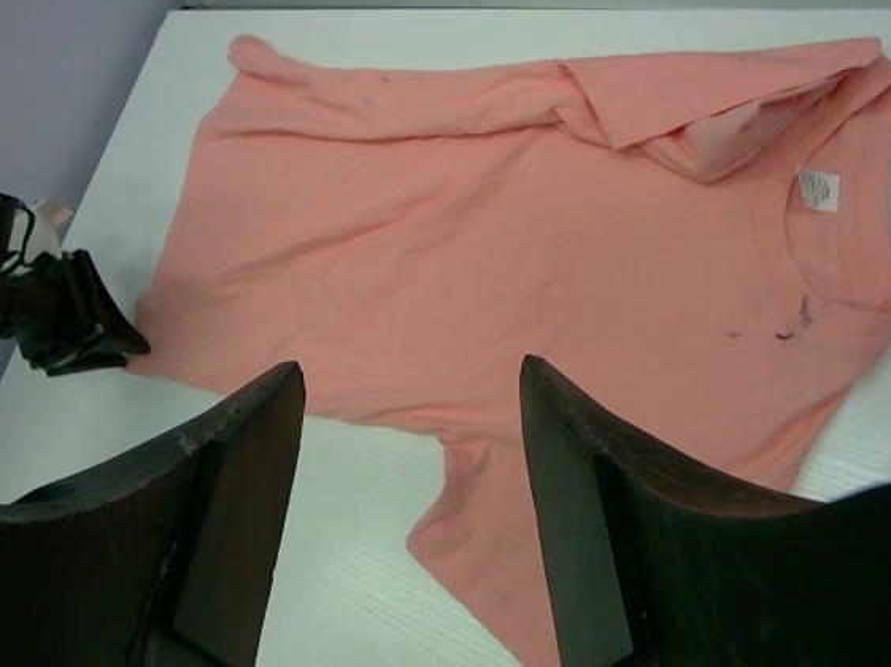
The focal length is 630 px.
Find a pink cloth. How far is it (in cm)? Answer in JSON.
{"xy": [401, 231], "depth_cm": 54.7}
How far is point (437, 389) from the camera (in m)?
0.48
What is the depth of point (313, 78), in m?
0.64
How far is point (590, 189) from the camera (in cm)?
48.5
